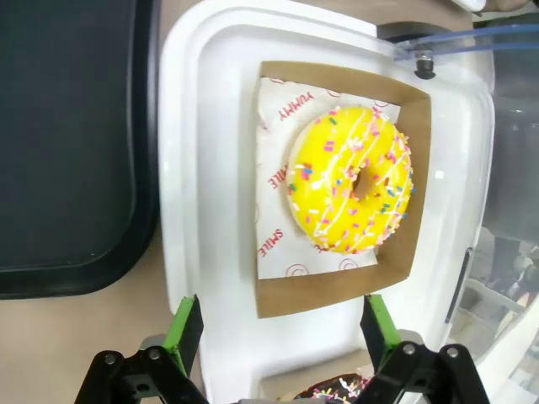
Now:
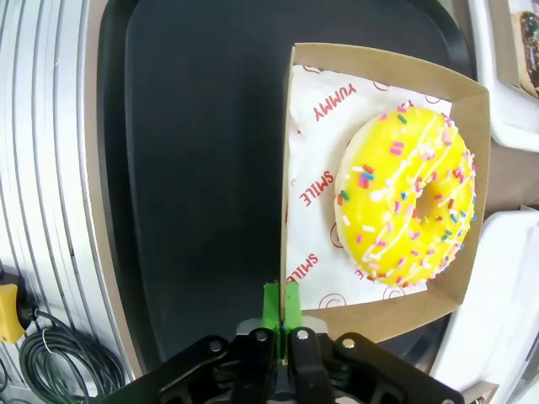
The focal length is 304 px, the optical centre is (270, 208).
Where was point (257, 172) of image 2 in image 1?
out of view
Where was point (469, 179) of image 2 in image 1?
moved
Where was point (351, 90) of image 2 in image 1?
moved
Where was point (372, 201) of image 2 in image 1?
moved
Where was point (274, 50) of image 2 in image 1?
out of view
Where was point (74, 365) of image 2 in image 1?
out of view
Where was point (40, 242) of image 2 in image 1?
out of view
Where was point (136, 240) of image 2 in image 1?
out of view
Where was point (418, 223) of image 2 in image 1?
moved
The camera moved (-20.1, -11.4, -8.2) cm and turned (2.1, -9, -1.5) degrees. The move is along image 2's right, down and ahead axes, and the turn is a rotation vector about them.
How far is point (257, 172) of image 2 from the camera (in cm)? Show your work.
In image 1: out of view, so can't triangulate
Depth ≈ 18.8 cm
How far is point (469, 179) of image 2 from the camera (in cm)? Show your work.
In image 1: it moved, so can't triangulate
Depth ≈ 13.7 cm
